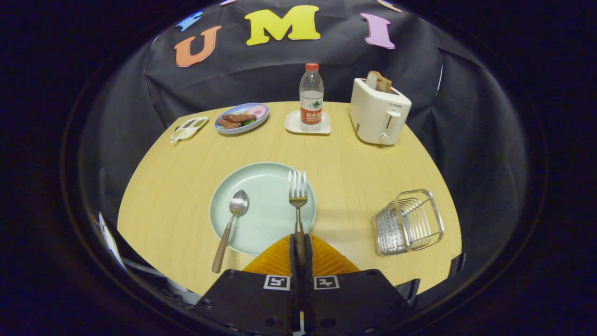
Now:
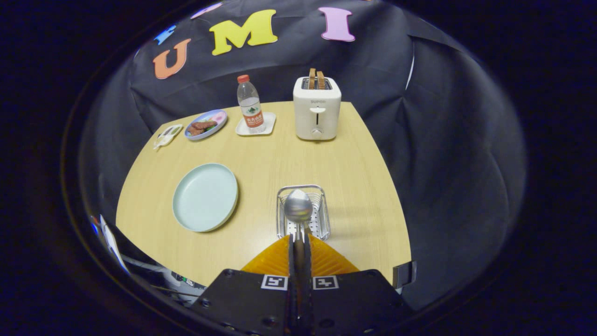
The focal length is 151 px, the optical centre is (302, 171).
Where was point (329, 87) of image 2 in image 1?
[393, 92]
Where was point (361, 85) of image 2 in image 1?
hidden
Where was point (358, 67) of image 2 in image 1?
[396, 75]
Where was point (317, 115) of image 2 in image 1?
[390, 118]
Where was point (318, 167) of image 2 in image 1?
[389, 172]
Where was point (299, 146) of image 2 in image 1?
[363, 149]
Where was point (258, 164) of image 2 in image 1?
[326, 166]
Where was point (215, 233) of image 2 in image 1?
hidden
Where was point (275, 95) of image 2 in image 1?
hidden
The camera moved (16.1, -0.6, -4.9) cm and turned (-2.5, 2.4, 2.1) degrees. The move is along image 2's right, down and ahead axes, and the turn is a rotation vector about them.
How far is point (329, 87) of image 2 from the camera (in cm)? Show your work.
Match in image 1: (393, 92)
Lens distortion: too large to triangulate
Depth ≈ 36.5 cm
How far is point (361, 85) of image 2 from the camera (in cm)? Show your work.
Match in image 1: hidden, so can't triangulate
Depth ≈ 61.4 cm
